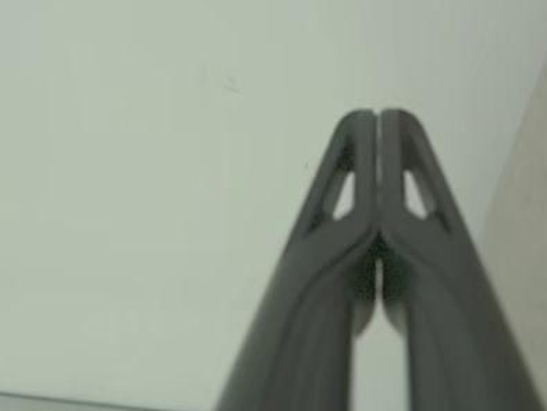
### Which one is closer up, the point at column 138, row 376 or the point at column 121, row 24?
point at column 121, row 24

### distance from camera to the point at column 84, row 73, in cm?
71.6

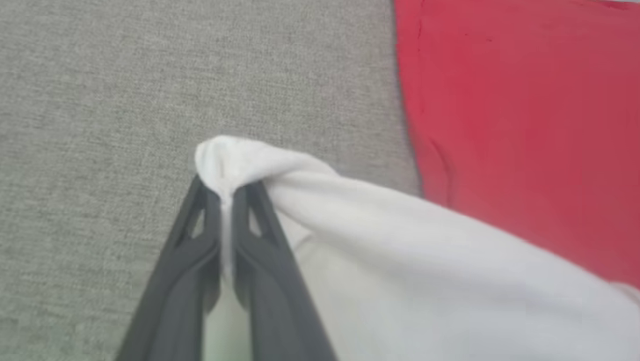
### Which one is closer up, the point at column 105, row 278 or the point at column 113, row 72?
point at column 105, row 278

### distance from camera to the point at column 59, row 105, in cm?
14.5

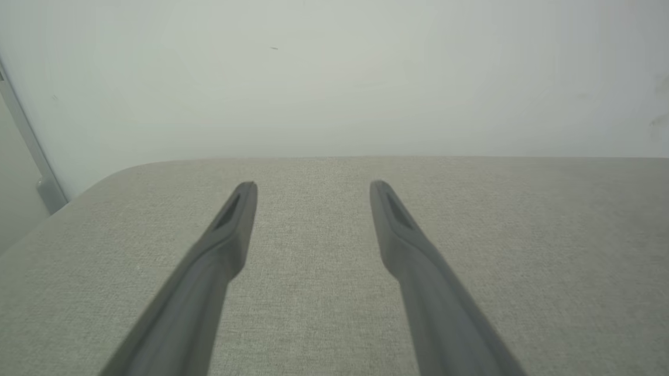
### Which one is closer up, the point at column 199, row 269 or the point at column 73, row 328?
point at column 199, row 269

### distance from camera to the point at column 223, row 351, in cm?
20.7

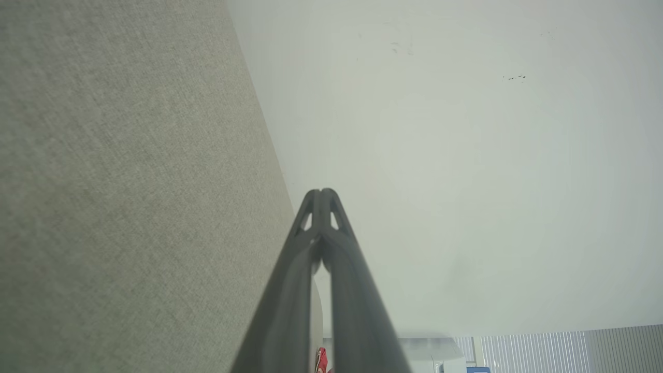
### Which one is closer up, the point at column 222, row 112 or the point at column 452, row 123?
point at column 222, row 112

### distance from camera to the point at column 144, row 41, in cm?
17.4

